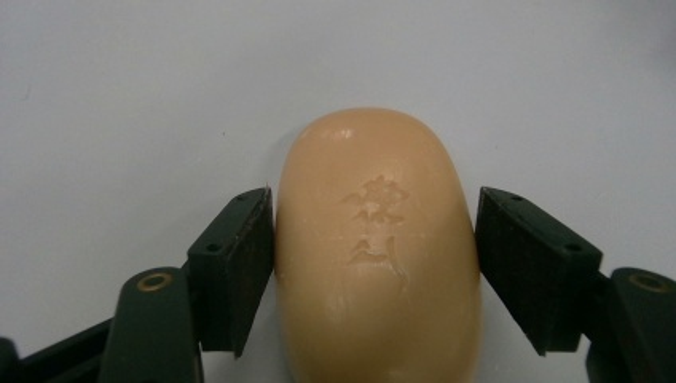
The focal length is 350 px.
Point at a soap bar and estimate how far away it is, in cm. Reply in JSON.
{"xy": [377, 264], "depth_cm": 7.6}
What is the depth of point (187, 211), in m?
0.119
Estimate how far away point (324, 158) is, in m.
0.089
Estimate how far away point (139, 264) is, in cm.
11.2
